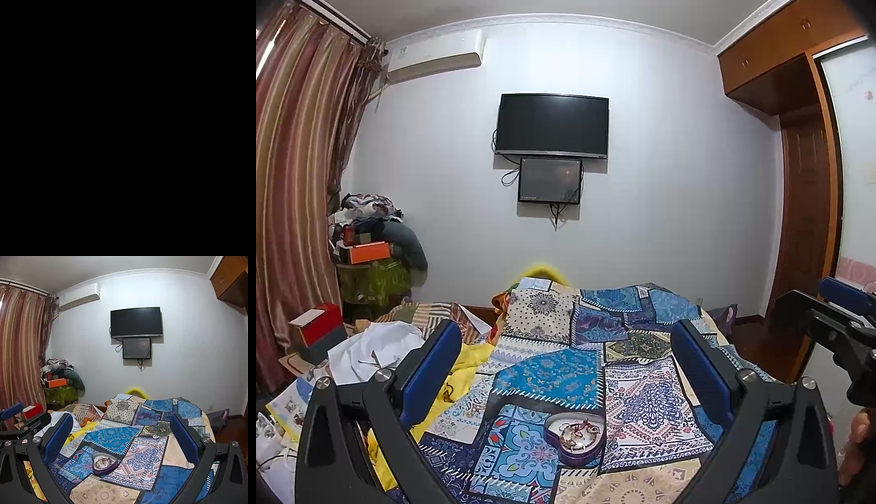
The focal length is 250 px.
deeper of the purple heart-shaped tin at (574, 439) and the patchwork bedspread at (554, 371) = The patchwork bedspread
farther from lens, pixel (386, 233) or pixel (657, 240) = Pixel (657, 240)
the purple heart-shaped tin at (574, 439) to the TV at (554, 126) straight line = 164 cm
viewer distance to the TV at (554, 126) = 151 cm
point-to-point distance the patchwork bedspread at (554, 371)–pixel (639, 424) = 24 cm
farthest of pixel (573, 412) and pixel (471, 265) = Pixel (471, 265)
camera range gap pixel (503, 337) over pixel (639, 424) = 44 cm
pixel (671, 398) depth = 38 cm
